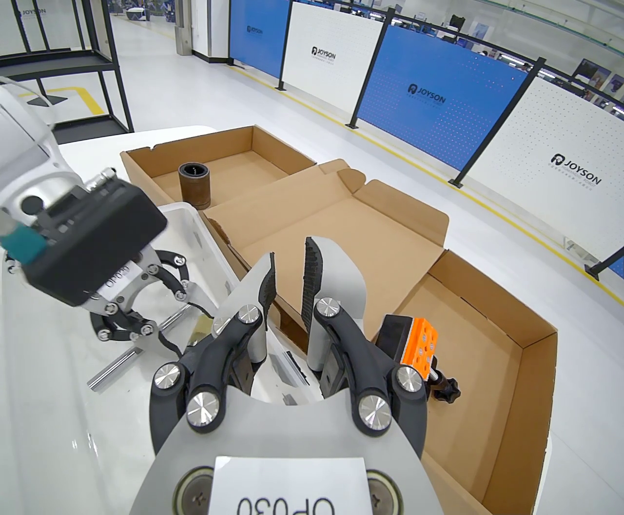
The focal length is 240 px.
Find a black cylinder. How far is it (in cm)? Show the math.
Pixel: (193, 176)
Opposite edges: (181, 186), (210, 185)
Apparent size = √((210 - 181)² + (186 - 185)²) = 29 px
Real size ≈ 4.9 cm
Distance = focal length × real size / apparent size = 240 × 4.9 / 29 = 40.6 cm
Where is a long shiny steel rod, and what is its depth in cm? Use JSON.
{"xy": [167, 324], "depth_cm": 29.2}
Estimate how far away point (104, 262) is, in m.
0.12
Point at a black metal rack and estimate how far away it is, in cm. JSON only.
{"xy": [44, 63], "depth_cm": 93.5}
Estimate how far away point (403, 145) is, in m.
2.46
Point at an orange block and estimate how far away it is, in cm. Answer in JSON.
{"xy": [419, 351], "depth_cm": 24.2}
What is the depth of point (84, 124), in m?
1.30
